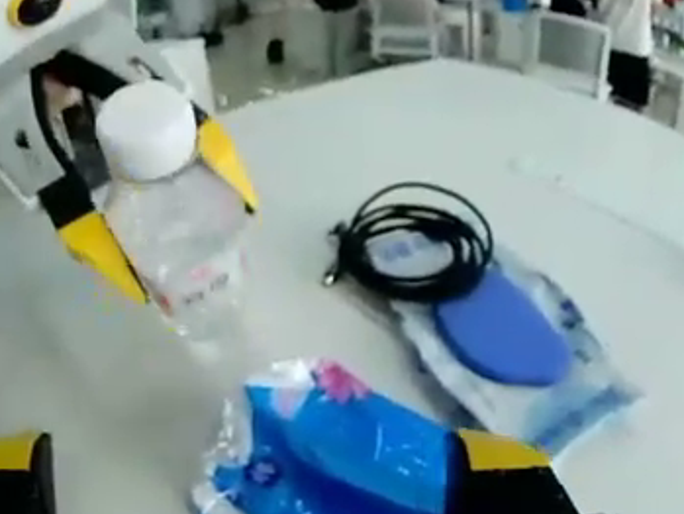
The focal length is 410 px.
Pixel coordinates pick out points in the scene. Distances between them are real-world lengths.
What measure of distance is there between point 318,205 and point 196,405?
0.760 feet

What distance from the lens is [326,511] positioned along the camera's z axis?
0.504ft

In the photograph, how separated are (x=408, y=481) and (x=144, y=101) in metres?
0.18

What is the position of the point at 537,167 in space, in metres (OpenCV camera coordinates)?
(0.249, -0.107, 0.469)

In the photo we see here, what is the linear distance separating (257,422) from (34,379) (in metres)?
0.17

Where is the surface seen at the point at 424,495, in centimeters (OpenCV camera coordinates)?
(3.7, 9.2, 14.3)

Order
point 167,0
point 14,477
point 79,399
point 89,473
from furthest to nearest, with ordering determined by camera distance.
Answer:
point 167,0, point 79,399, point 89,473, point 14,477

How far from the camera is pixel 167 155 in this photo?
0.438 ft

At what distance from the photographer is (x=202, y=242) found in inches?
5.99

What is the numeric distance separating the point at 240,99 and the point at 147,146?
12.498 ft

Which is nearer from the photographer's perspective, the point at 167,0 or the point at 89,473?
the point at 89,473

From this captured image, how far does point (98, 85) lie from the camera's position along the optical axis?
0.558 feet

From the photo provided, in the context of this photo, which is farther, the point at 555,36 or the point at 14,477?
the point at 555,36

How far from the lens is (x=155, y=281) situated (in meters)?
0.15

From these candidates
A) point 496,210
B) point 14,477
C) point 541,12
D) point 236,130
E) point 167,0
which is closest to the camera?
point 14,477

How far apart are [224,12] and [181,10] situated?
546mm

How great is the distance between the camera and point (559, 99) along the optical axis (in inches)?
30.56

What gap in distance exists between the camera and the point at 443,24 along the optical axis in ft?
9.18

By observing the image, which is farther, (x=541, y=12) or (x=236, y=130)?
(x=541, y=12)

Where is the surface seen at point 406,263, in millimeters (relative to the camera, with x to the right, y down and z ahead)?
(48, 5, 305)

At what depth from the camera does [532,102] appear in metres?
0.72

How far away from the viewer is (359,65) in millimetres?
3318

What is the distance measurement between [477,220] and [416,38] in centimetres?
285.7
